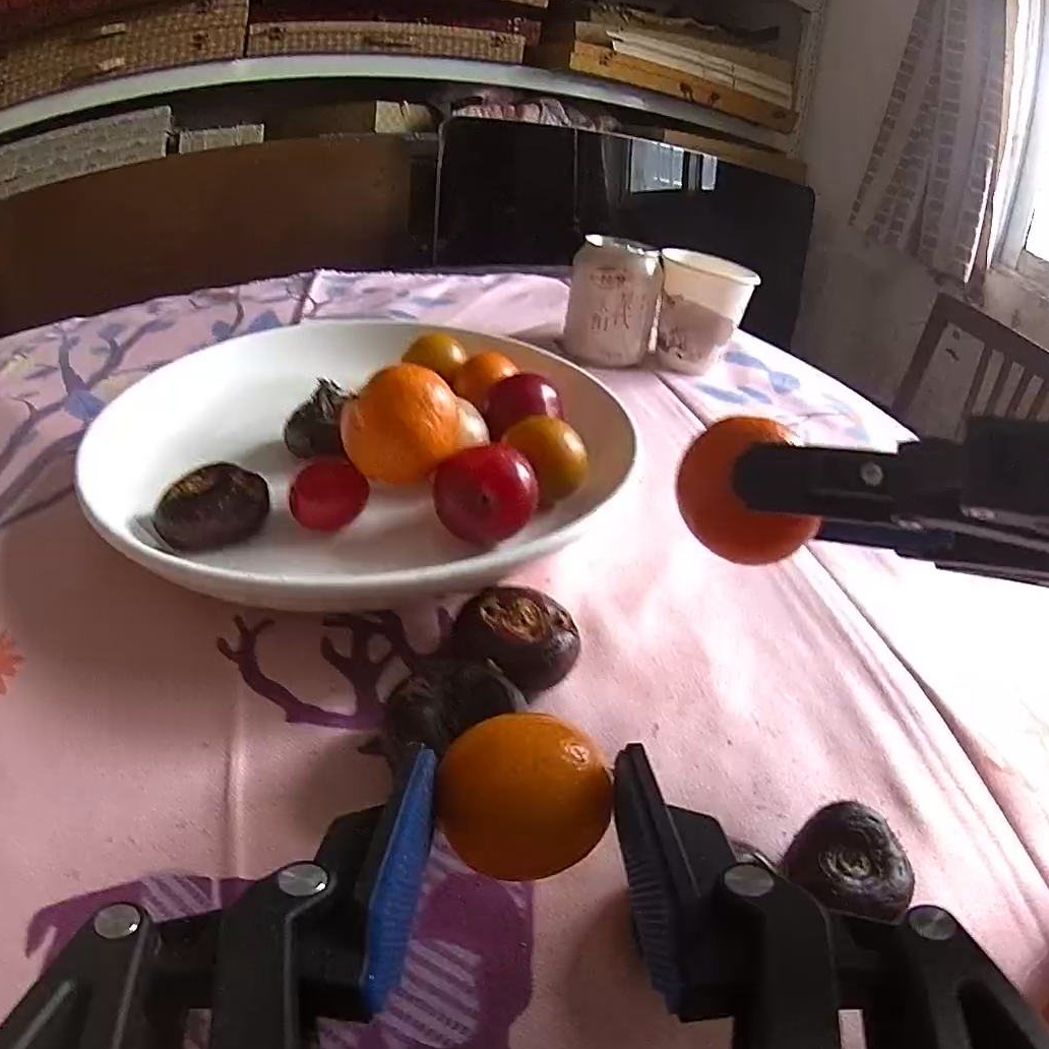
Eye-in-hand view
**First claim: the large orange @ (522, 786) is nearer the camera than the paper cup @ (703, 291). Second claim: the paper cup @ (703, 291) is nearer the camera than the large orange @ (522, 786). Which is true, the first claim or the second claim?
A: the first claim
B: the second claim**
A: the first claim

**Using clock directions with 12 straight ahead, is the paper cup @ (703, 291) nearer 9 o'clock or 3 o'clock for someone in front of the camera facing it?
A: 9 o'clock
B: 3 o'clock**
A: 9 o'clock

**Sweeping the paper cup @ (703, 291) farther from the big orange @ (398, 428): fingers go on which side of the paper cup @ (703, 291), right or left, in the camera view?
A: left
B: right**
A: left

**If the robot collected items in top-down order as shown in the photo, which of the large orange @ (522, 786) or the big orange @ (398, 428) would be collected later?
A: the large orange
B: the big orange**
A: the large orange

